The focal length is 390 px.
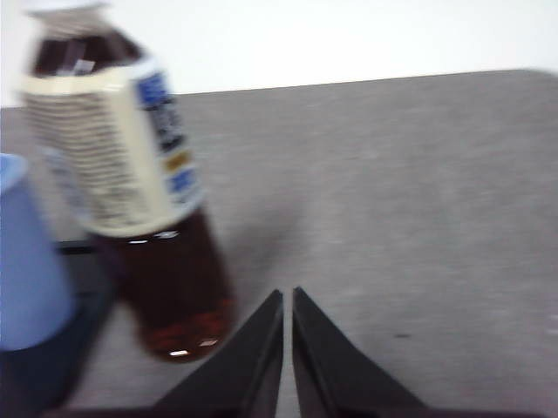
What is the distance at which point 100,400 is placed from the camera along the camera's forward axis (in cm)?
22.5

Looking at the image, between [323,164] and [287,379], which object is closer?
[287,379]

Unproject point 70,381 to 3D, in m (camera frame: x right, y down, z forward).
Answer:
(-0.127, 0.103, 0.232)

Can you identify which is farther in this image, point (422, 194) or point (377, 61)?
point (377, 61)

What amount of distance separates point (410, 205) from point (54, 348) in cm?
29.8

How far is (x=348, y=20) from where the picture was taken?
61.9 cm

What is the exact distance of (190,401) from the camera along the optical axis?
0.068 metres

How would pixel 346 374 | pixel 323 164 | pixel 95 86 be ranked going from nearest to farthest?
1. pixel 346 374
2. pixel 95 86
3. pixel 323 164

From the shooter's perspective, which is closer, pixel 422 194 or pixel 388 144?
pixel 422 194

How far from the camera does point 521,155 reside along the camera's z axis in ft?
1.379

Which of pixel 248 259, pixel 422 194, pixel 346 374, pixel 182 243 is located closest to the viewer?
pixel 346 374

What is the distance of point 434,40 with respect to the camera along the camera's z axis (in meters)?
0.631

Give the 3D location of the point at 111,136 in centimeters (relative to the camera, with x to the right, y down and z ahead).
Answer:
(-7.0, -2.9, 15.9)

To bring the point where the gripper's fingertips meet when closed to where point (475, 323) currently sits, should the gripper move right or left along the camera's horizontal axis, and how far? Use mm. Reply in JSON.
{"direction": "right", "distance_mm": 118}

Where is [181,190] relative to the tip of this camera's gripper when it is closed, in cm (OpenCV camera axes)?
(-5.1, -3.8, 6.4)

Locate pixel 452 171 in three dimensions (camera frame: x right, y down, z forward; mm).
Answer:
(170, -38, 404)

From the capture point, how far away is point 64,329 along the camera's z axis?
26.4cm

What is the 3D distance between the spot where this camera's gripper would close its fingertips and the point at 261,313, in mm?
21

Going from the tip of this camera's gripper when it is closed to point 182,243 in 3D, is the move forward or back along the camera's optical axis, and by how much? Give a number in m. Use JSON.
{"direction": "forward", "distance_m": 0.077}

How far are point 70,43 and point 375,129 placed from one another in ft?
1.339

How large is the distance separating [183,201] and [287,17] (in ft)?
1.717

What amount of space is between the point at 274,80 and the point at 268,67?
0.078 feet

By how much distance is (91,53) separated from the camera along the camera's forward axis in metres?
0.152

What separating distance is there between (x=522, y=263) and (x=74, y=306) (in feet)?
1.054

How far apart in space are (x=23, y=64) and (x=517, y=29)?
2.638ft

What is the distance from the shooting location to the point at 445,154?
0.435 m

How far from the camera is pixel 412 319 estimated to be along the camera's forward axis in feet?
0.837
